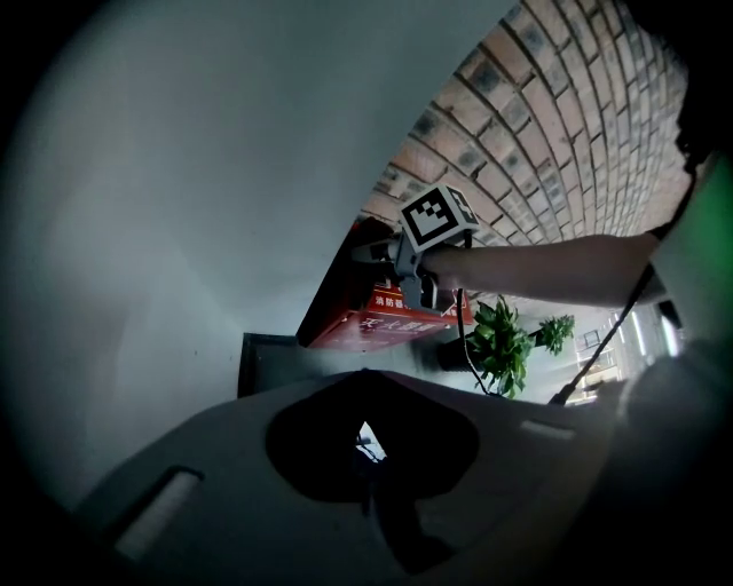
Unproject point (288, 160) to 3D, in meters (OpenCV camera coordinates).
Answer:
(-0.056, -0.094, 0.102)

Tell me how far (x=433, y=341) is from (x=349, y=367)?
2.147ft

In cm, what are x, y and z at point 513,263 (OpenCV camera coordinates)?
(15.3, -2.8, 14.5)

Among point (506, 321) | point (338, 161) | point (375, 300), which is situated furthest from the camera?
point (506, 321)

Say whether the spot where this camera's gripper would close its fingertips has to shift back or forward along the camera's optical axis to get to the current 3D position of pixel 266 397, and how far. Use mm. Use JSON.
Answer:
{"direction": "back", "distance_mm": 50}

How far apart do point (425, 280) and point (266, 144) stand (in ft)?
0.713

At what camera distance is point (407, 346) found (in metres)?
1.044

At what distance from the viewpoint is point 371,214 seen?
0.374m

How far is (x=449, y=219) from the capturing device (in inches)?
6.55

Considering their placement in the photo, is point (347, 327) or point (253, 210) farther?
point (347, 327)

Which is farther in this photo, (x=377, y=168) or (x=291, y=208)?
(x=291, y=208)

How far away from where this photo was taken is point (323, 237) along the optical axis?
182mm

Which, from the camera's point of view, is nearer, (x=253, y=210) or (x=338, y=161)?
(x=338, y=161)

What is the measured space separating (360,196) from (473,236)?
0.466 meters

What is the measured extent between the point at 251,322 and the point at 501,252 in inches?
22.11

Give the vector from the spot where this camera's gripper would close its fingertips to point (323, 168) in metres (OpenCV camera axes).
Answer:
(-0.039, -0.146, 0.003)

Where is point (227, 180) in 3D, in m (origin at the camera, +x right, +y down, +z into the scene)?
(-0.112, -0.090, 0.104)

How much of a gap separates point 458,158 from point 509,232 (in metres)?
0.349

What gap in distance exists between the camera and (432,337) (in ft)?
3.856

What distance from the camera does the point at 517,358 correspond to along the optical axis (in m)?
0.660

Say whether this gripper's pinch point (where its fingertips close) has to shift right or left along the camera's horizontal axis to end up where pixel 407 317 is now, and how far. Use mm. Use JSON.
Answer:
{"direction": "right", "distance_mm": 77}

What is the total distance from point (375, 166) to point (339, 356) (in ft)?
2.796

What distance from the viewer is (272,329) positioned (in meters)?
0.515

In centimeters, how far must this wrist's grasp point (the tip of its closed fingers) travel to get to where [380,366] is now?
88.9

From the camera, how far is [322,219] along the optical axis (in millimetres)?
158

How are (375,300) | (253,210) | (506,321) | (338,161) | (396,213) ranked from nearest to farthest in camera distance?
(338,161), (253,210), (375,300), (396,213), (506,321)

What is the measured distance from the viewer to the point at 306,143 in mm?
93
